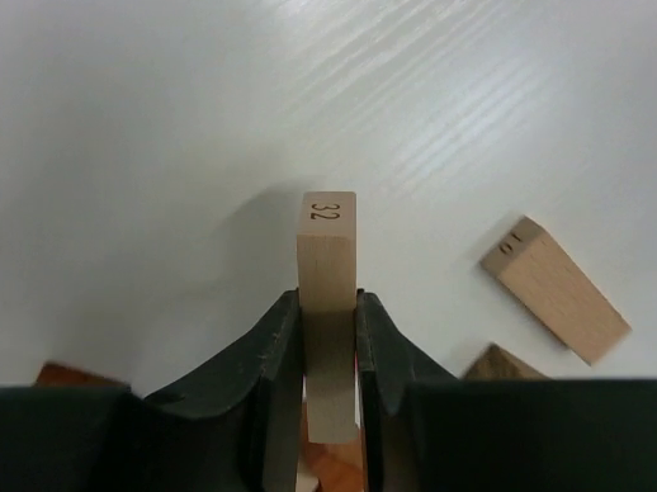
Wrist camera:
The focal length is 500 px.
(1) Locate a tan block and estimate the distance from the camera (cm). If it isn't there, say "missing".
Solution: [554, 288], 18.7cm
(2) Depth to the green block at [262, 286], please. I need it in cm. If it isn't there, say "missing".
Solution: missing
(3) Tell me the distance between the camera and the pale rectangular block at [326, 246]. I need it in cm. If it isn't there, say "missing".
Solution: 11.9
